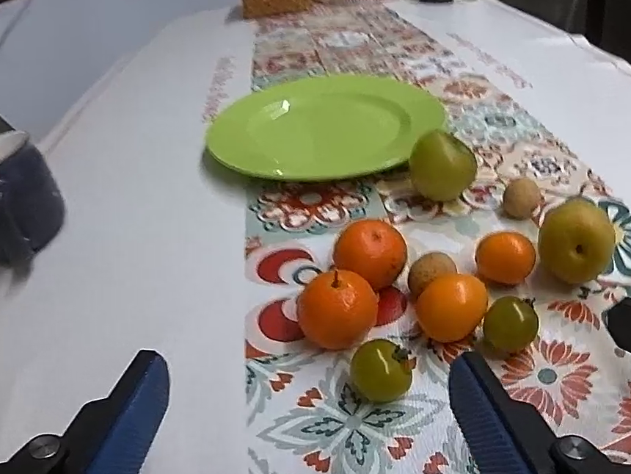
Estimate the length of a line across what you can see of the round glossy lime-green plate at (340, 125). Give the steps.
Real size ≈ 21.3 cm
Edges: (206, 139), (444, 116)
Size in the image = √((444 - 206)² + (139 - 116)²) = 239 px
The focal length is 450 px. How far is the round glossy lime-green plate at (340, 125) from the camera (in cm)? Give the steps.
Depth = focal length · real size / size in the image = 450 · 21.3 / 239 = 40.1 cm
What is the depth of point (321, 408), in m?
0.200
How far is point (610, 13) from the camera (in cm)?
153.2
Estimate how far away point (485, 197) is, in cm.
31.1
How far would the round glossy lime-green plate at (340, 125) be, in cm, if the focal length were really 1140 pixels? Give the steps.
Depth = focal length · real size / size in the image = 1140 · 21.3 / 239 = 101.6 cm
